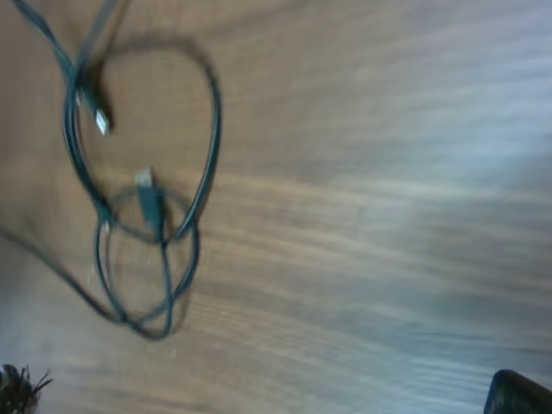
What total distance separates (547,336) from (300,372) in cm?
13.6

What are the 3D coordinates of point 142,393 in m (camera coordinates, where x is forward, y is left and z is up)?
(0.352, 0.104, -0.146)

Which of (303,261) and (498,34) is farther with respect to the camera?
(303,261)

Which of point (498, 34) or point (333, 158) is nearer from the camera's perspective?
point (498, 34)

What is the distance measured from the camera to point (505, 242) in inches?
8.70

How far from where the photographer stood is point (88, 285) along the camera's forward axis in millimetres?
372

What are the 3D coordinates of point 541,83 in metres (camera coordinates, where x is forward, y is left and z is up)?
(0.210, -0.118, 0.055)

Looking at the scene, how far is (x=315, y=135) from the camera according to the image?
0.867ft

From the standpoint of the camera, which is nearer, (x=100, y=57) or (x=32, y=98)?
(x=100, y=57)

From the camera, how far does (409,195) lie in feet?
0.79

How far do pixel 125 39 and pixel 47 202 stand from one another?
0.519 feet

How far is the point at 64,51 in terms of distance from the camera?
0.36 meters

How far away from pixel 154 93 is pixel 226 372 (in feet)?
0.65

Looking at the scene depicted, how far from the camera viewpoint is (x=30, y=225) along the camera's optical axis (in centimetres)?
40.4

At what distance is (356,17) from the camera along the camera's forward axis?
248 millimetres

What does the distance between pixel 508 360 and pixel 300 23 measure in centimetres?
20.8

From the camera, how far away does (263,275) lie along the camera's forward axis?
0.29 metres

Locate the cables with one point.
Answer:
(141,211)
